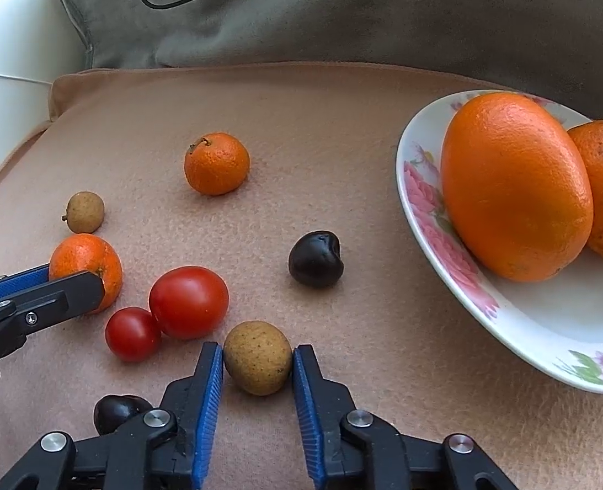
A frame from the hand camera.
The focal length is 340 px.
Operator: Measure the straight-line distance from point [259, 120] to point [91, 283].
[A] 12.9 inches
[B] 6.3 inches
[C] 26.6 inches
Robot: B
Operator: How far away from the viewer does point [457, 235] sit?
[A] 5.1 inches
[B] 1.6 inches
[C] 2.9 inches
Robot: A
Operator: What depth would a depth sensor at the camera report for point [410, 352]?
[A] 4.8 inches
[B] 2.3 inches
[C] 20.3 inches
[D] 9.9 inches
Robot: A
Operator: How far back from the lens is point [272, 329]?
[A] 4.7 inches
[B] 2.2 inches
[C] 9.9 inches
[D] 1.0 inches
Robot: A
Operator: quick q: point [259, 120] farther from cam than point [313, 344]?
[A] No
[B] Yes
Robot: B
